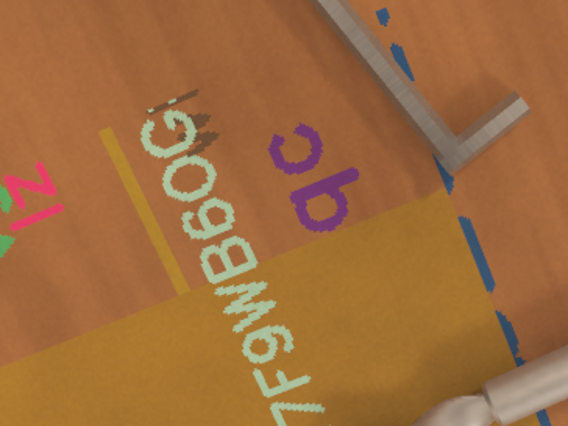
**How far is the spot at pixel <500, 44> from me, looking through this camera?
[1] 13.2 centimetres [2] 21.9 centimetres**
1

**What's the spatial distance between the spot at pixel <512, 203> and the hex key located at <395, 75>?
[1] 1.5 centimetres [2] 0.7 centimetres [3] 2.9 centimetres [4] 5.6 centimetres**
3

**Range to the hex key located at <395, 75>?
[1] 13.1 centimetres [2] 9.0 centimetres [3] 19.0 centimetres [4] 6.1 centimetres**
1

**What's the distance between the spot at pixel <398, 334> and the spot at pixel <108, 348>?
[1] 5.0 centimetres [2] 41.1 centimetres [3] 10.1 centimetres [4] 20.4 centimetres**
1

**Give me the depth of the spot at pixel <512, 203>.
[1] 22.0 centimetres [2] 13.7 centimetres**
2

